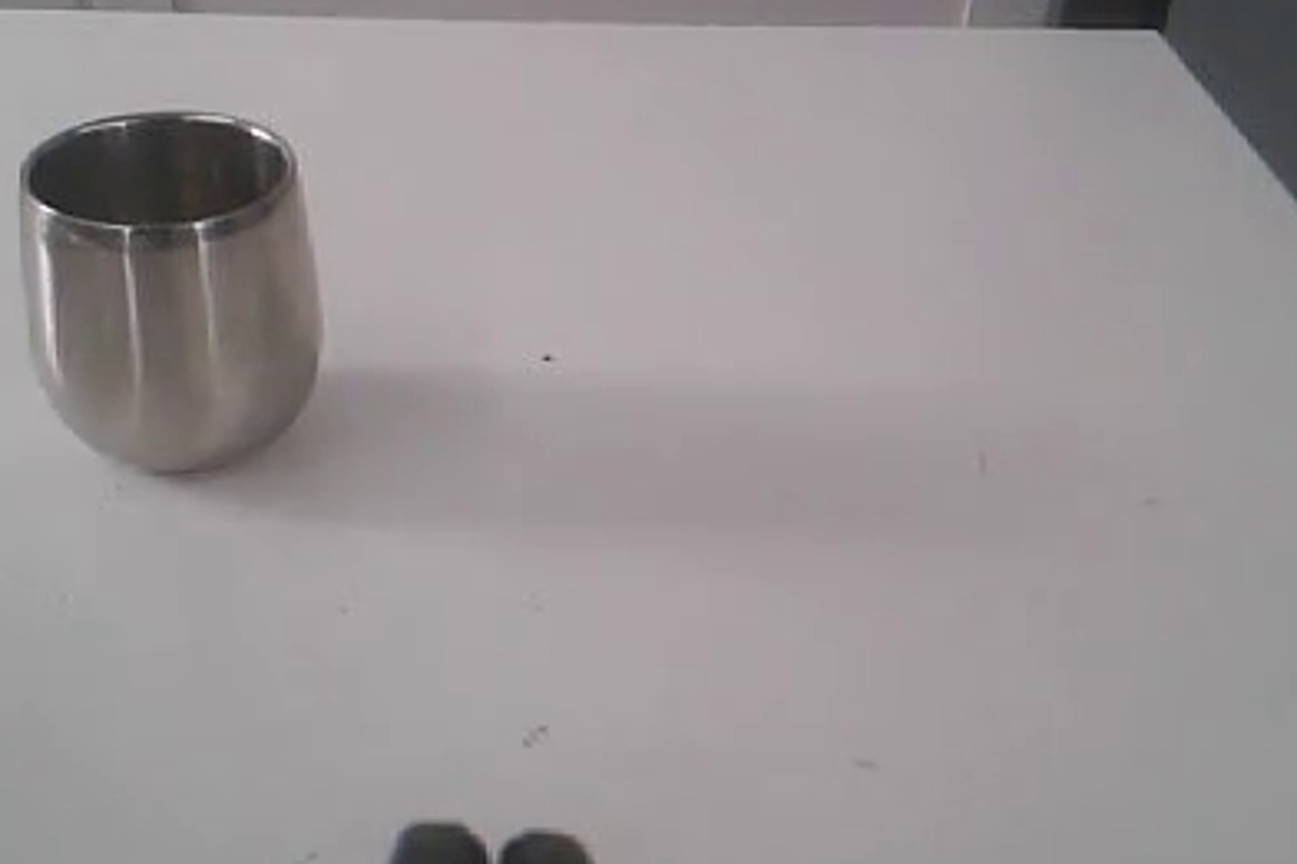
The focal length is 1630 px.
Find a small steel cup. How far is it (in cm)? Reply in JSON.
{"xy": [213, 289], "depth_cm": 39.6}
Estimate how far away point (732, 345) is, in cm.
49.3
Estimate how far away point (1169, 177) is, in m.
0.59
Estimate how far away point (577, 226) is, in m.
0.55
